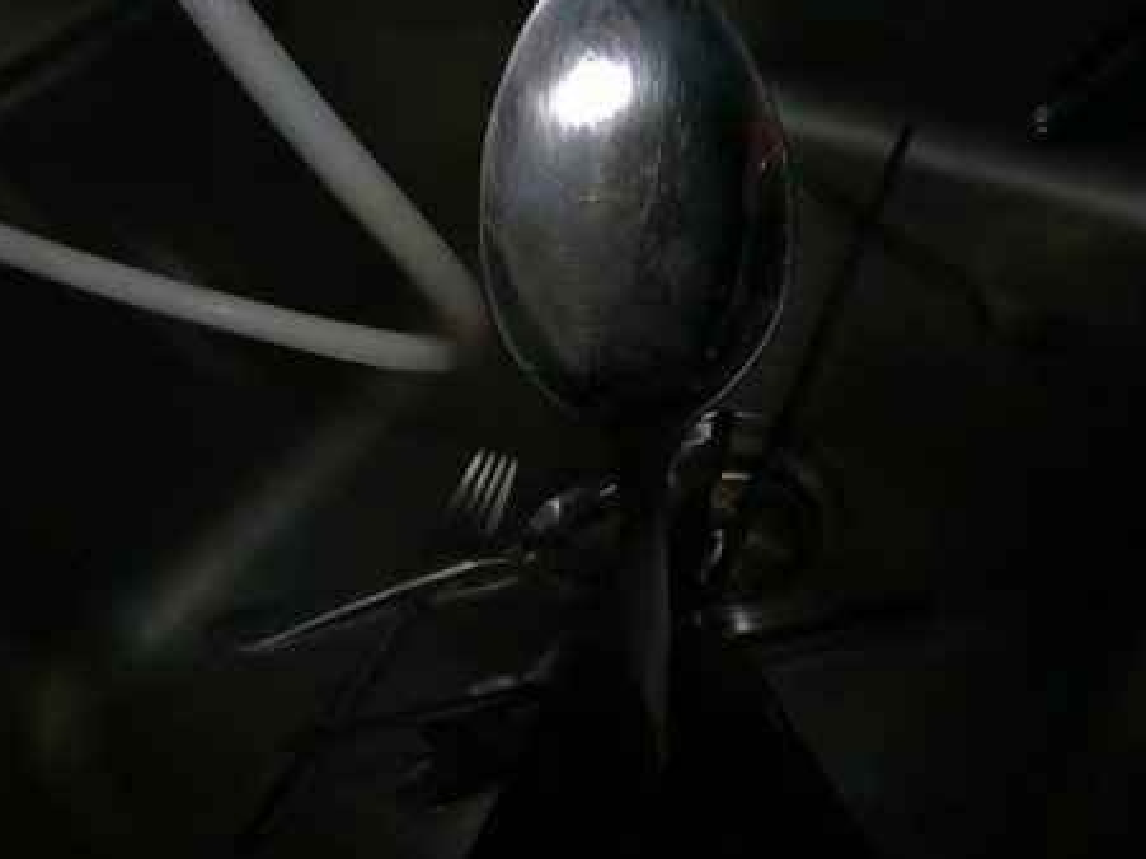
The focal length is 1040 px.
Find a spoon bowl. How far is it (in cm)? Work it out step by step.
Position in the image: (639, 174)
Opposite edges: (481, 174), (788, 189)
Size in the image = √((788 - 481)² + (189 - 174)²) = 307 px
True size ≈ 3.7 cm
Depth = focal length × true size / size in the image = 1040 × 3.7 / 307 = 12.5 cm
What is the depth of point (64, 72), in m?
0.29
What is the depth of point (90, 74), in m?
0.29
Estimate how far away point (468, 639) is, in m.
0.36
